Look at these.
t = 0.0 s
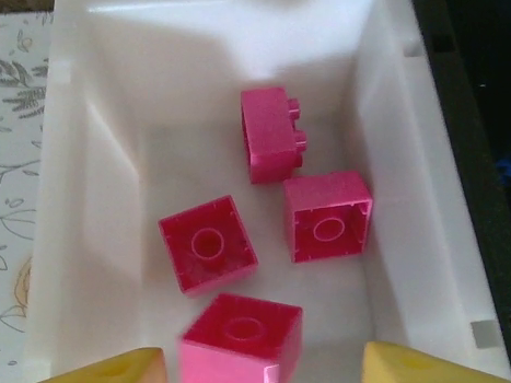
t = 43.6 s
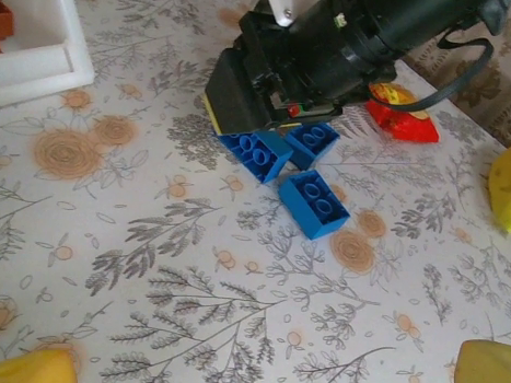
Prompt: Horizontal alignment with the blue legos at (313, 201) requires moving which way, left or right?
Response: right

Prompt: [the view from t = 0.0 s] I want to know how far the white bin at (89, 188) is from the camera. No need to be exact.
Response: 13 cm

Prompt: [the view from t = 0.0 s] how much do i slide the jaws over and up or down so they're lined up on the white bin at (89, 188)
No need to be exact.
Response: left: 6 cm and up: 2 cm

